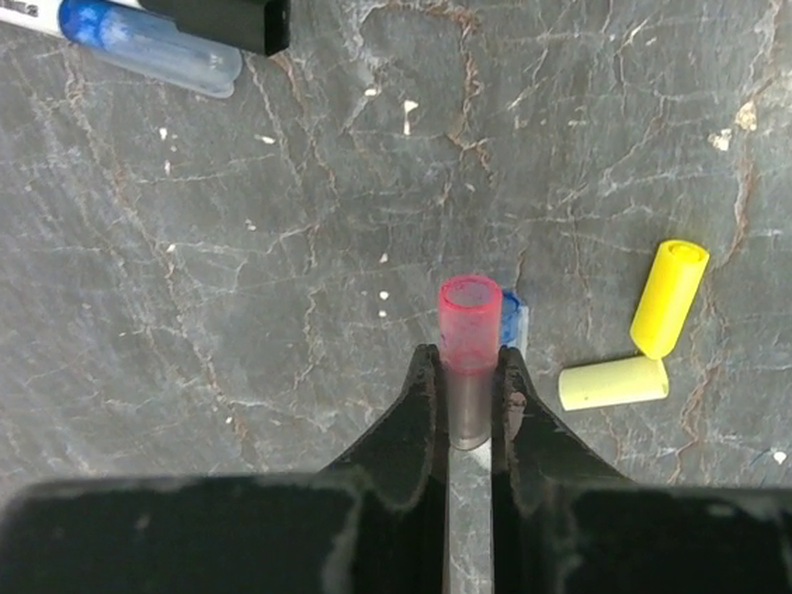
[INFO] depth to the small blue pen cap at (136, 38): 5.7 inches
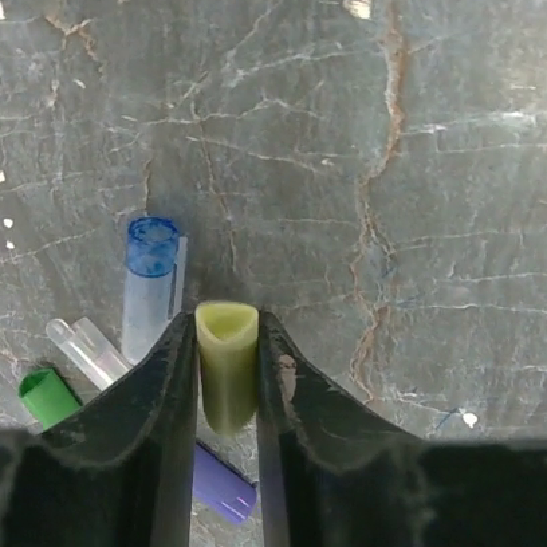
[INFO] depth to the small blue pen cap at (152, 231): 5.6 inches
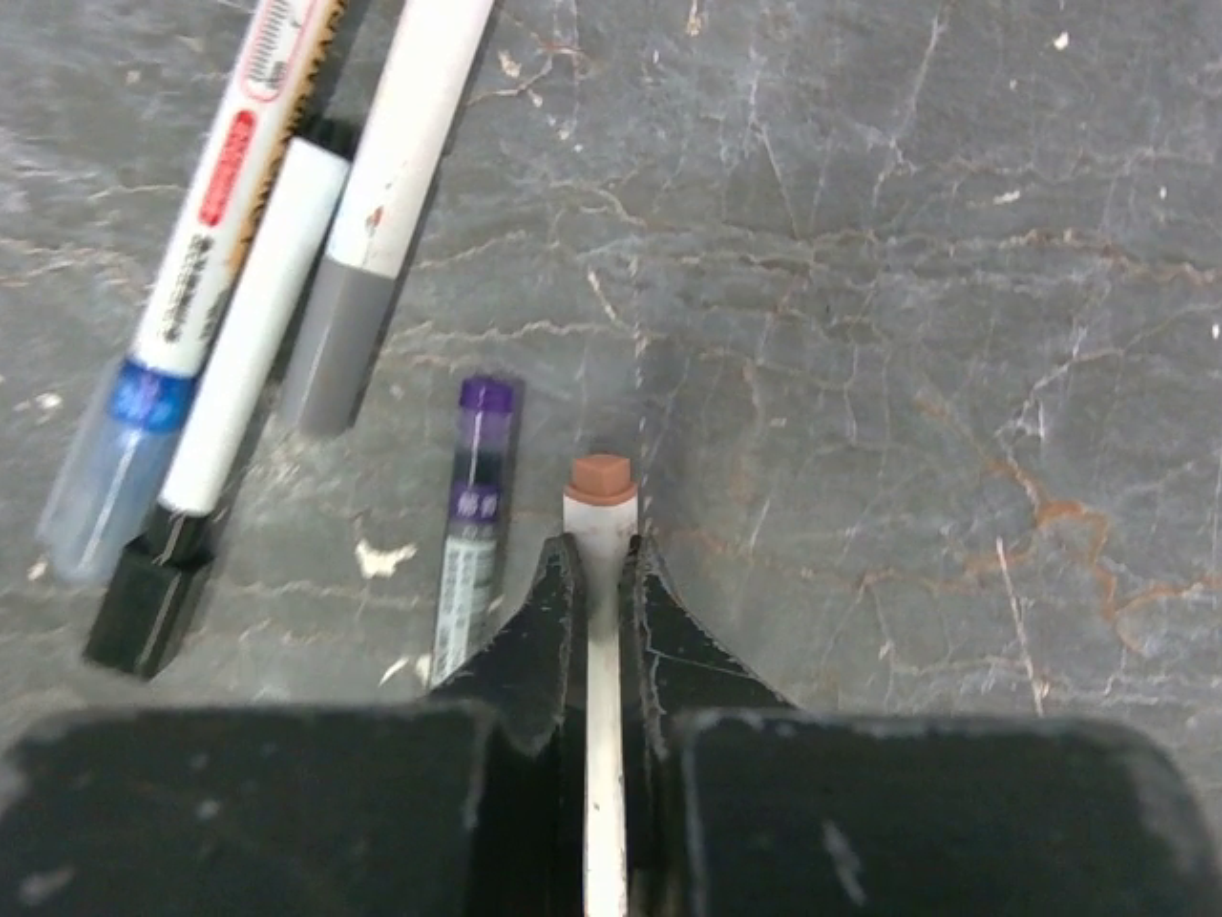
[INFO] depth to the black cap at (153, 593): 5.7 inches
